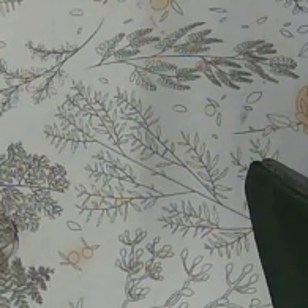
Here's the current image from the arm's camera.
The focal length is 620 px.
As far as I can tell, the spot at pixel (96, 55) is 0.35 metres from the camera.
The spot at pixel (53, 163) is at a depth of 0.36 metres.
In this image, the depth of the spot at pixel (15, 304) is roughly 0.36 metres.
From the viewpoint of this photo, the spot at pixel (142, 106) is 0.34 metres away.
The spot at pixel (166, 117) has a depth from the camera of 0.34 metres.
Seen from the camera, the spot at pixel (277, 155) lies at a depth of 0.32 metres.
Looking through the camera, the spot at pixel (25, 94) is about 0.37 metres away.
